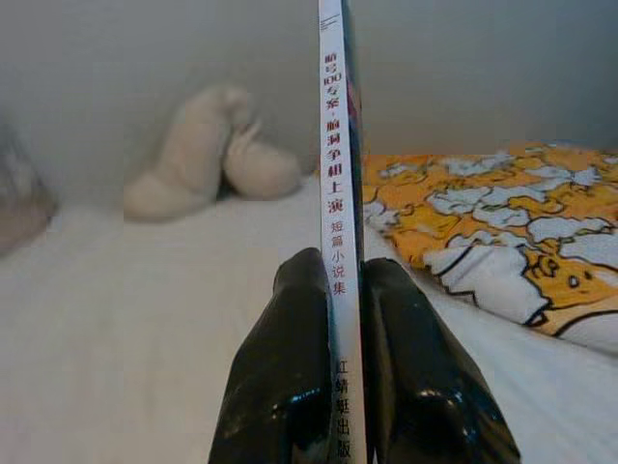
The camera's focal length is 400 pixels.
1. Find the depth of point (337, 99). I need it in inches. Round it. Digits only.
4
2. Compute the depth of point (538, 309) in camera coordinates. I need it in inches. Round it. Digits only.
18
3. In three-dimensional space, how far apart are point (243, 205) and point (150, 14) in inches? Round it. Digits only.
19
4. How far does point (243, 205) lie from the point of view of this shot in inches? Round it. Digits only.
38
